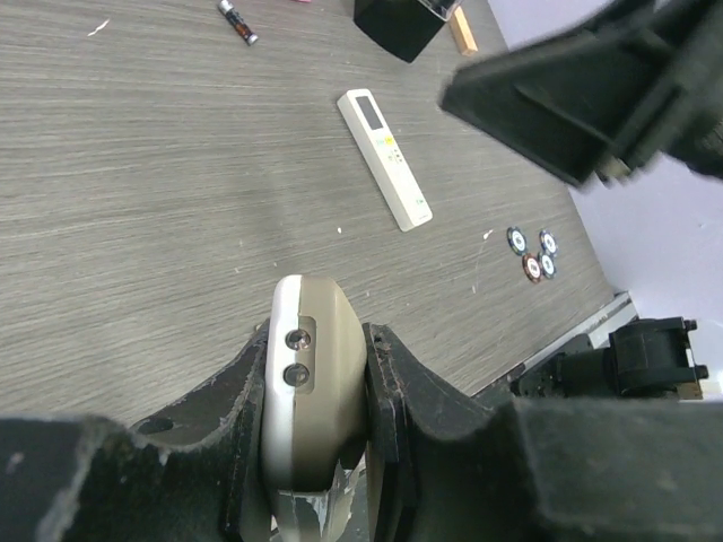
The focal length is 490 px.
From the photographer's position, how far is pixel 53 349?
0.265m

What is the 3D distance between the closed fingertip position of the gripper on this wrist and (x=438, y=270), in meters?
0.379

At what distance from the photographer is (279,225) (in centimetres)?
39.8

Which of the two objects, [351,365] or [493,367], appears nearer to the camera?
[351,365]

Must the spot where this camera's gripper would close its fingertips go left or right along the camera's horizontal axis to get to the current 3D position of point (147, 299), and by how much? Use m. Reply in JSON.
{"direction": "left", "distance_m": 0.128}

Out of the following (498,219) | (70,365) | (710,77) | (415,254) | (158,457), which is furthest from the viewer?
(498,219)

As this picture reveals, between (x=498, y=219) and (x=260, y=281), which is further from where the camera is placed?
(x=498, y=219)

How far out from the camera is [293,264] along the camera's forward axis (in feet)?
1.294

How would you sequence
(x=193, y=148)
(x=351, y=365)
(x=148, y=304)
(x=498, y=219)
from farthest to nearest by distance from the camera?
(x=498, y=219) > (x=193, y=148) > (x=148, y=304) > (x=351, y=365)

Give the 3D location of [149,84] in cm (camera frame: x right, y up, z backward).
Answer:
(-16.0, 14.1, -35.8)

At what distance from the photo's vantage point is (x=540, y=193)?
2.398 ft

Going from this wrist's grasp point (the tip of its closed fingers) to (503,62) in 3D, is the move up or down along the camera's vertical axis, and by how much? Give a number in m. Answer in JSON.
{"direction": "up", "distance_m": 0.113}

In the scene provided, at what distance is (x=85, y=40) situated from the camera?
33.5 centimetres

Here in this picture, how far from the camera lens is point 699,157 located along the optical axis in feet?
0.784

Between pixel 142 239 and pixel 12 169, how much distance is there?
83 mm

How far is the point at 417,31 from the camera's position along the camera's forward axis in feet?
1.856

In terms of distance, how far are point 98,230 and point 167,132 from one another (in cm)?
9.8

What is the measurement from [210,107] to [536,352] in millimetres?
450

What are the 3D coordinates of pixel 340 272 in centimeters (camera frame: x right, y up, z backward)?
(-1.9, -0.1, -42.5)

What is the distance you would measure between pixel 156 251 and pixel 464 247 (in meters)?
0.349

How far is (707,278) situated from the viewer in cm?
73.6

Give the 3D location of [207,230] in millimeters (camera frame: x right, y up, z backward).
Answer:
(-113, 29, -352)

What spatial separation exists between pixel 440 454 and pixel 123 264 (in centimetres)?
29.4

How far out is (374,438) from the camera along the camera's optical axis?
10.2 cm

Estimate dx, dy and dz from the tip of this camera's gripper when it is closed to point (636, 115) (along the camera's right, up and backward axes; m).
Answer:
(0.125, 0.084, -0.060)

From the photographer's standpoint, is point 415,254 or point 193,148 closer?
point 193,148

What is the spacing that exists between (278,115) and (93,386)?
274 millimetres
